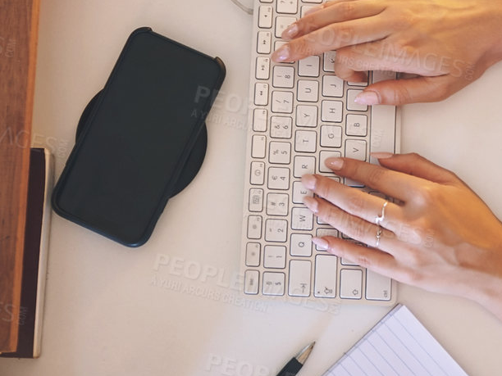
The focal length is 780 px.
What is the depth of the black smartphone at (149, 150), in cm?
80.4
